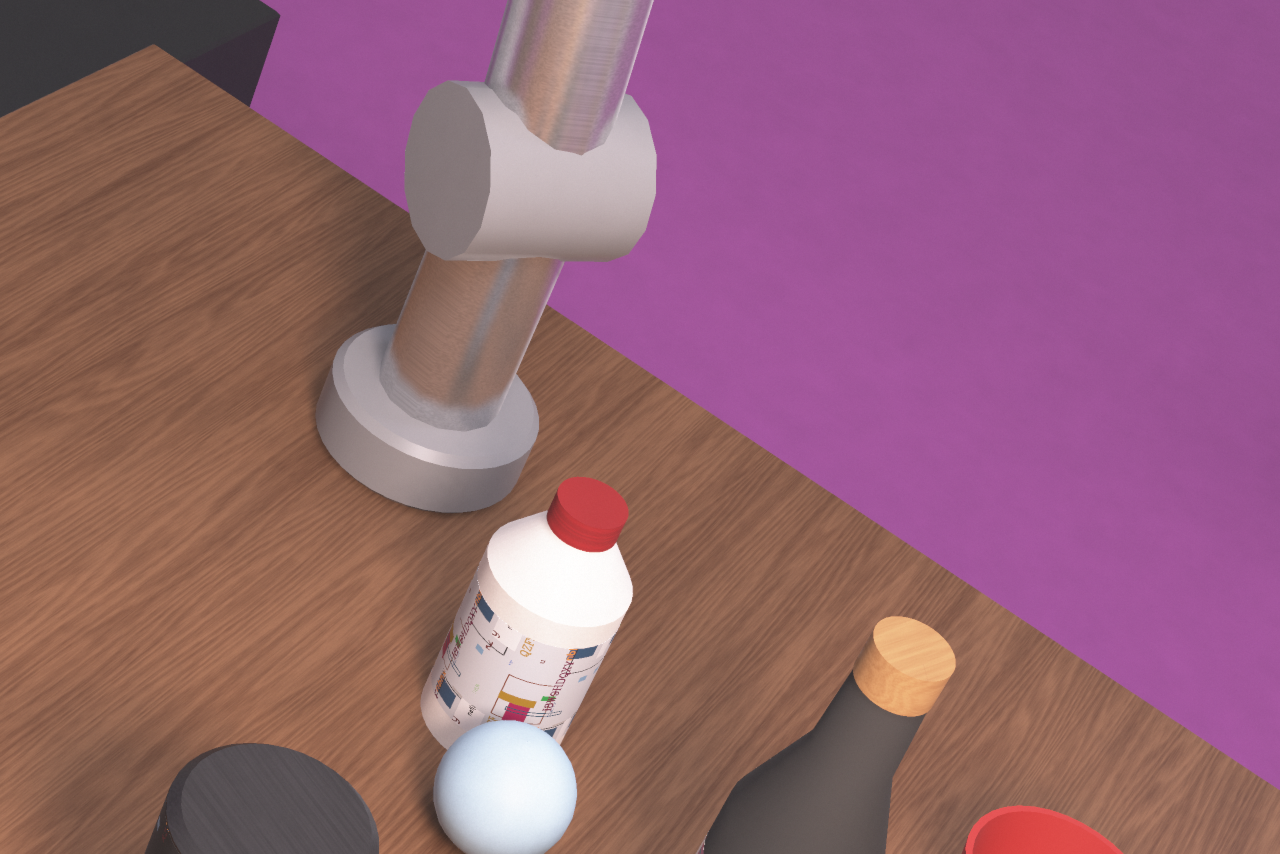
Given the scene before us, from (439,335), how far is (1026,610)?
5.988ft

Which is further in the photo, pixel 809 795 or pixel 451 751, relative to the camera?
pixel 451 751

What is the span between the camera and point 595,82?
1151 mm

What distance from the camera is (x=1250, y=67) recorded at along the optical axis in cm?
423.8

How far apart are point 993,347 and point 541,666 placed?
2291mm

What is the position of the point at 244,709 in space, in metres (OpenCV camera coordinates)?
(-0.160, 0.114, 1.120)

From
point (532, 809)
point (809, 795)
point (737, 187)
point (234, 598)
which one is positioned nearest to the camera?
point (809, 795)

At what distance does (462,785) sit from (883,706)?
21.9 centimetres

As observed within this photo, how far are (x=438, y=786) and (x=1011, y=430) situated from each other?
219.7cm

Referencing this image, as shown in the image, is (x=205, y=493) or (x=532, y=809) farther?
(x=205, y=493)

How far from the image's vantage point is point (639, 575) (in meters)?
1.28

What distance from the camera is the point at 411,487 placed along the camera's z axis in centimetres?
124.2

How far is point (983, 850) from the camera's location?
3.686 feet

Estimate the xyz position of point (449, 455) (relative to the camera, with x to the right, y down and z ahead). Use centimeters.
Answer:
(-8.5, 1.3, 123.6)

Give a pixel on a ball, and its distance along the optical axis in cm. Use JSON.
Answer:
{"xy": [505, 790], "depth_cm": 106.8}

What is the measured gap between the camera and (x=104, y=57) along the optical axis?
8.742 ft

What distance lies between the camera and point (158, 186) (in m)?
1.37

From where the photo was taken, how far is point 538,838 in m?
1.08
